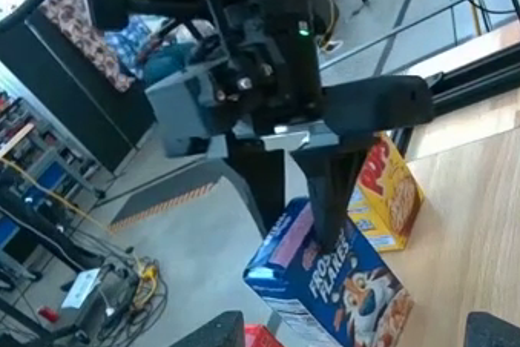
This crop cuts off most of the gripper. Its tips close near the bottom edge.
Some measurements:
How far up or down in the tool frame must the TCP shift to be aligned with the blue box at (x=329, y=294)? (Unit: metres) Down 0.08 m.
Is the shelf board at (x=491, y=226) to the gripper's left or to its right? Right.
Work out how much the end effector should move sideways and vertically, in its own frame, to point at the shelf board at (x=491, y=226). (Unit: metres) Right 0.13 m, down 0.07 m.
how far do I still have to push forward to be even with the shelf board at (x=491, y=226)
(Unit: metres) ~0.28 m.
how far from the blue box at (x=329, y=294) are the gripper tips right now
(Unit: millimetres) ~214 mm.
